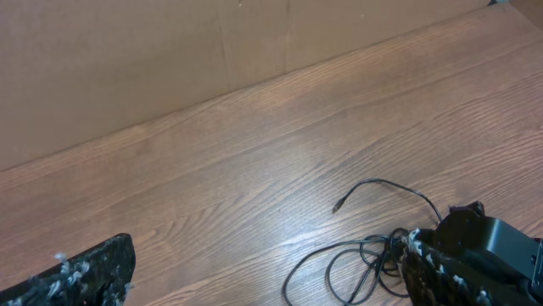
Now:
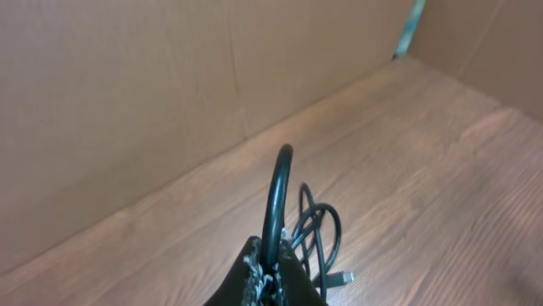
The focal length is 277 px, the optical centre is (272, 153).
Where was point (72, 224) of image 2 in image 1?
[89, 129]
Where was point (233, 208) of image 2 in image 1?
[256, 148]
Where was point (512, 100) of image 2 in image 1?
out of view
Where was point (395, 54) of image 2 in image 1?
[494, 1]
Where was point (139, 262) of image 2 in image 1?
[151, 182]
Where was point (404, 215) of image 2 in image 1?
[443, 200]
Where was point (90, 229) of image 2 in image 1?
[107, 137]
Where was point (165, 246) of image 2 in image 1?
[178, 173]
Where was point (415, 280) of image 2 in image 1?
hidden
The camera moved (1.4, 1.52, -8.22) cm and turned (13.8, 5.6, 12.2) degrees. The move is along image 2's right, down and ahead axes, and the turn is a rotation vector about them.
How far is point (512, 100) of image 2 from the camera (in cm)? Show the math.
In image 1: out of view, so can't triangulate
Depth ≈ 86.5 cm
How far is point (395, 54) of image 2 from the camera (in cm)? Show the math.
In image 1: (494, 1)
Lens distortion: small
With the camera's turn undone = (494, 1) rotated by (-13.8, -5.6, -12.2) degrees = (409, 52)
Shift in x = 409 - 395 = 14 px
Pixels from centre = 409 - 272 = 137 px
Depth = (focal length × move right - pixels from centre × move ahead) / shift = (277 × 1.4 - 137 × (-8.22)) / 14 = (387.8 - (-1126.14)) / 14 = 1513.94 / 14 = 108.1 cm
